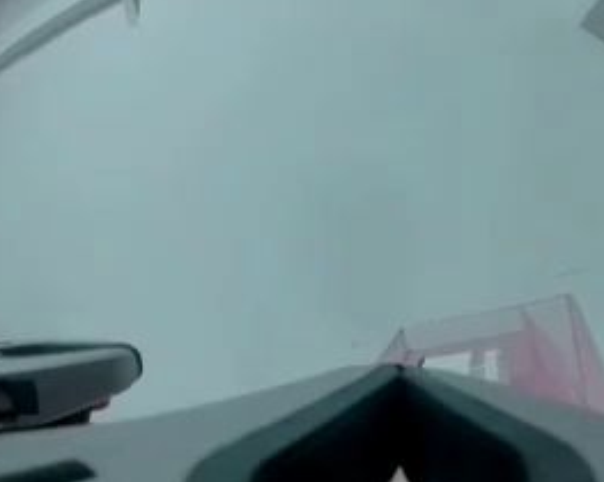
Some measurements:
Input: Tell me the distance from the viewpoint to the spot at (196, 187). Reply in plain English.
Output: The z-distance from the camera to the spot at (196, 187) is 81.4 cm.
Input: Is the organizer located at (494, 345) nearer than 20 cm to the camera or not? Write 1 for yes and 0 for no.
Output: 0
